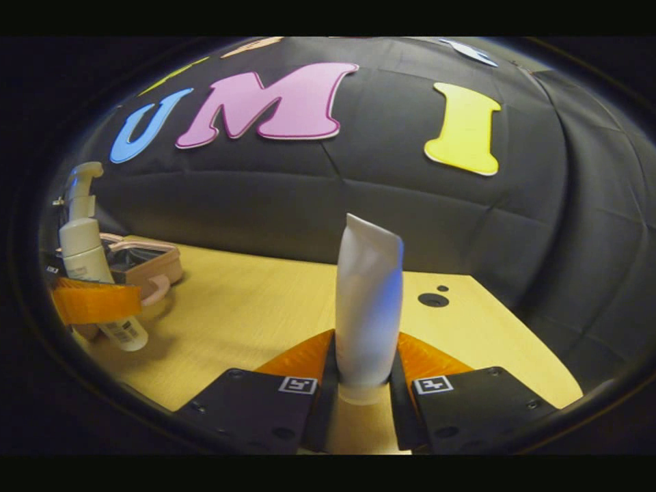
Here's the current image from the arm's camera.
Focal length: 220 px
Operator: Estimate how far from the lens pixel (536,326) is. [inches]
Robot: 13.2
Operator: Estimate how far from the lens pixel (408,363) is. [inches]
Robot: 3.4
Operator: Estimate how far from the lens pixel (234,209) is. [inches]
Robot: 17.1
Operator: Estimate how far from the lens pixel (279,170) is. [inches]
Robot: 15.0
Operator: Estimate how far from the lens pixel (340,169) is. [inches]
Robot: 14.5
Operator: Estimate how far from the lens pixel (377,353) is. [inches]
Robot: 3.2
